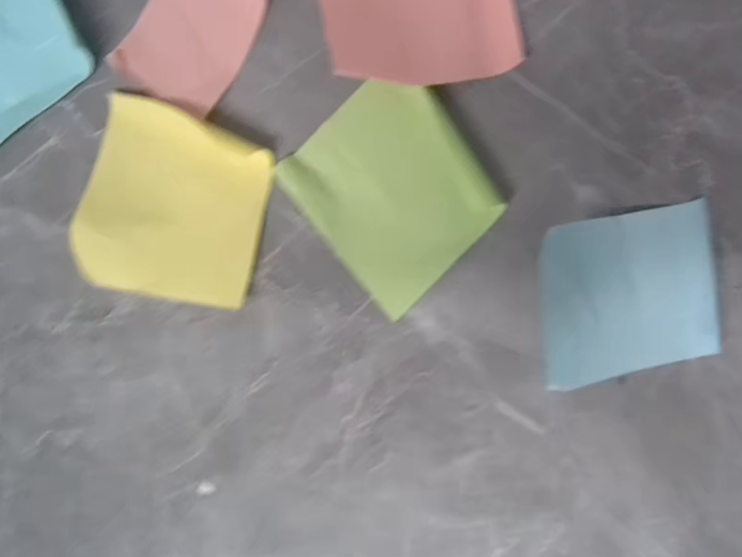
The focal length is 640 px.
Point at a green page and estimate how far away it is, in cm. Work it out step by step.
Position in the image: (387, 182)
Endpoints: (332, 115), (457, 259)
Size in pixels = √((457 − 332)² + (259 − 115)²) = 191 px
Real size ≈ 7.4 cm
Distance from the camera = focal length × real size ÷ size in pixels = 640 × 7.4 ÷ 191 = 24.8 cm
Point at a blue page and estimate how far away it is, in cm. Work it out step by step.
Position in the image: (627, 269)
Endpoints: (542, 312), (715, 279)
Size in pixels = √((715 − 542)² + (312 − 279)²) = 176 px
Real size ≈ 6.2 cm
Distance from the camera = focal length × real size ÷ size in pixels = 640 × 6.2 ÷ 176 = 22.5 cm
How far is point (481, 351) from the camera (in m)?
0.235
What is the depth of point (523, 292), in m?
0.235
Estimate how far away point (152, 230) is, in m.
0.256
